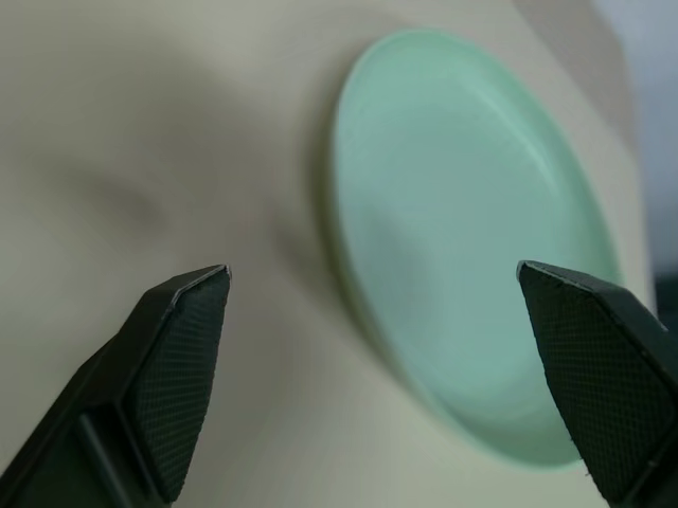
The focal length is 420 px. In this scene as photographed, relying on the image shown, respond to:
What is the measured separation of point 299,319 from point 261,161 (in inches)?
2.15

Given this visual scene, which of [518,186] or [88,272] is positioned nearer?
[88,272]

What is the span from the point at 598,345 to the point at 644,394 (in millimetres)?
12

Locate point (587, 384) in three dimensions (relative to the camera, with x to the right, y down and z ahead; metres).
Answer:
(0.046, 0.024, 0.075)

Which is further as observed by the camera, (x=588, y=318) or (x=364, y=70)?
(x=364, y=70)

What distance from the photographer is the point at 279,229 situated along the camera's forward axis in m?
0.14

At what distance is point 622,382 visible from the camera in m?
0.07

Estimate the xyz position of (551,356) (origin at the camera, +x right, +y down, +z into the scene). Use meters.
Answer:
(0.046, 0.022, 0.088)

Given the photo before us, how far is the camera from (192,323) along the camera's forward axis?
0.253ft

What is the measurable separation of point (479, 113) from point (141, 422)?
232 millimetres

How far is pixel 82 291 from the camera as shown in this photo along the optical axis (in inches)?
3.99

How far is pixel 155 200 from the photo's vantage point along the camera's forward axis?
0.12 metres

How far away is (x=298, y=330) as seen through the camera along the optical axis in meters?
0.13

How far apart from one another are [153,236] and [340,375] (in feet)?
0.23

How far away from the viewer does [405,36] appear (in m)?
0.19

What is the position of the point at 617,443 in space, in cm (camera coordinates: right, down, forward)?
(4.6, 3.1, 6.7)

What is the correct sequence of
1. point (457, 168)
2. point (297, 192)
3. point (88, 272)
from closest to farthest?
point (88, 272), point (297, 192), point (457, 168)

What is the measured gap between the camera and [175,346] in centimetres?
7.0

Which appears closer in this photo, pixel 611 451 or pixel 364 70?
pixel 611 451

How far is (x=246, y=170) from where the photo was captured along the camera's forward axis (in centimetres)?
13.7

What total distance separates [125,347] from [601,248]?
268 mm

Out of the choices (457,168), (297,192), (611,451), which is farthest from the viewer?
(457,168)
